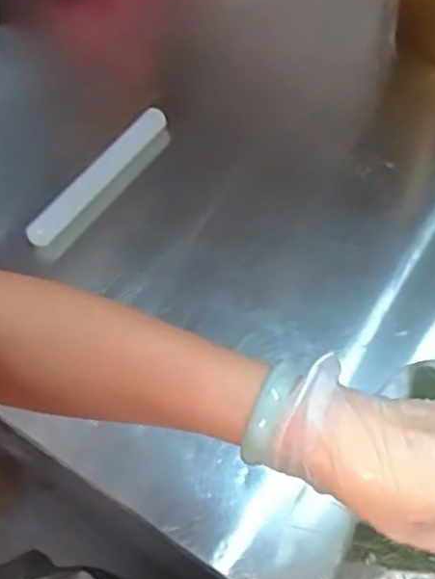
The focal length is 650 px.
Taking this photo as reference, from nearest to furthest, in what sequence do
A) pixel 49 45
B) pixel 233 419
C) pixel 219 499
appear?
1. pixel 233 419
2. pixel 219 499
3. pixel 49 45

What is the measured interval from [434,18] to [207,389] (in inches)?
27.00

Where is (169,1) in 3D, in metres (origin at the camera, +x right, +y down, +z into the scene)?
(-0.069, -0.441, 1.077)

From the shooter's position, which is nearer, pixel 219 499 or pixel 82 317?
pixel 82 317

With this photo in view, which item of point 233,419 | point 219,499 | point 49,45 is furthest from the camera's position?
point 49,45

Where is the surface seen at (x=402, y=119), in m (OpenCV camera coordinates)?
(0.261, -0.235, 0.913)

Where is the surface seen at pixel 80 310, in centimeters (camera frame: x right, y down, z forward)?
(-7.3, 1.3, 36.5)

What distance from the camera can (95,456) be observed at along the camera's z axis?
0.62m

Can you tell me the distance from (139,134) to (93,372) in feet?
1.73

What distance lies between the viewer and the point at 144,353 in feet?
1.15

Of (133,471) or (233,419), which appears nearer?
(233,419)

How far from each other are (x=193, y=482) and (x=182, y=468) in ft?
0.06

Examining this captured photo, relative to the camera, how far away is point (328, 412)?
0.33 m

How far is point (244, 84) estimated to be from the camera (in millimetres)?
1062

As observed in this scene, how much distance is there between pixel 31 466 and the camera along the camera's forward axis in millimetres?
1354

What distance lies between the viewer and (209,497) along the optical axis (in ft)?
1.84

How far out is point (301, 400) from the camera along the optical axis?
330 millimetres

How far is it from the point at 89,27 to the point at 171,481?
74.5cm

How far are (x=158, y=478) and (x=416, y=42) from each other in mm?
646

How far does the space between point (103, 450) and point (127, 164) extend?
1.181 feet

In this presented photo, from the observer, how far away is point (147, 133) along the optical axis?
82.8cm

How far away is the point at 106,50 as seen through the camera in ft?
3.47

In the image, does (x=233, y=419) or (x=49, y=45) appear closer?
(x=233, y=419)
